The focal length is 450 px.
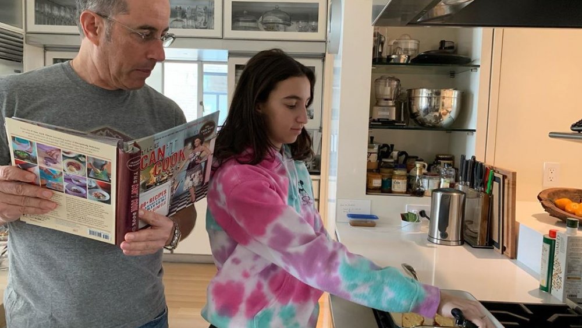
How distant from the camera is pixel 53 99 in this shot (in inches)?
38.8

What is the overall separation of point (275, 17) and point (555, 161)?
2.03m

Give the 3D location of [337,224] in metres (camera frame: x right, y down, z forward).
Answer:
(0.20, 0.26, 2.00)

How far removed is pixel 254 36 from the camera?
124 inches

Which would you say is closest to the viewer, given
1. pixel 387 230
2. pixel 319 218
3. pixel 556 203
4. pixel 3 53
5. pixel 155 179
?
pixel 155 179

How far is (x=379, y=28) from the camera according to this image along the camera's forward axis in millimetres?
2121

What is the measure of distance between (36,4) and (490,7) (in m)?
3.13

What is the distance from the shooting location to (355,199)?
6.74 ft

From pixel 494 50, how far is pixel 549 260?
1080 mm

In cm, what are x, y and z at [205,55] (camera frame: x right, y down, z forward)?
(-65, -82, 345)

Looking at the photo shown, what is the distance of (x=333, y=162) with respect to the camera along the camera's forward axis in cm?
222

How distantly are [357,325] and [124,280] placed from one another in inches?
21.4

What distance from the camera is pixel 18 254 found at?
1012mm

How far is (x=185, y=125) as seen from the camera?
873 millimetres

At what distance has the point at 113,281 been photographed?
3.36ft

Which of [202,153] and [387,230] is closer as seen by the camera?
[202,153]

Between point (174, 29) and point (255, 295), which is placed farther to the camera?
point (174, 29)

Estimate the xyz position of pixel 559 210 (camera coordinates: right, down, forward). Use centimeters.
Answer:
(91, 16, 154)

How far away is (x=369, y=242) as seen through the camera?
1.70m

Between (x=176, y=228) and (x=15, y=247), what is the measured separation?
1.19 feet

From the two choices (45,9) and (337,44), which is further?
(45,9)

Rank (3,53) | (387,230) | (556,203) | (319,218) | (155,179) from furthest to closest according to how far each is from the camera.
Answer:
1. (3,53)
2. (387,230)
3. (556,203)
4. (319,218)
5. (155,179)

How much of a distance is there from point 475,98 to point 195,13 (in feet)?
6.70
